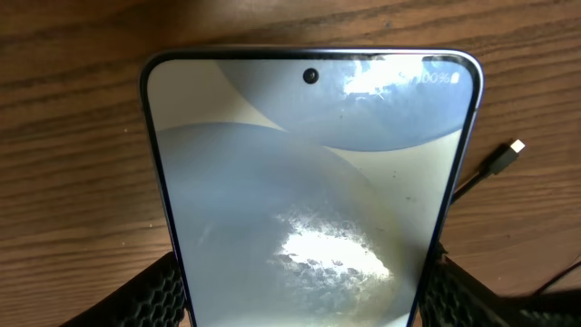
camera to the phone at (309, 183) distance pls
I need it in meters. 0.077 m, roughly.
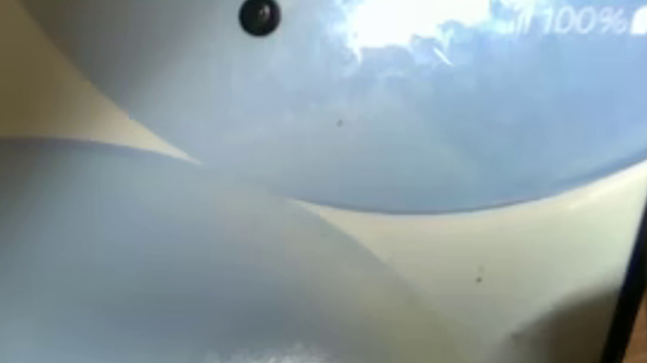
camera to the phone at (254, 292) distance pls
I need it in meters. 0.077 m, roughly.
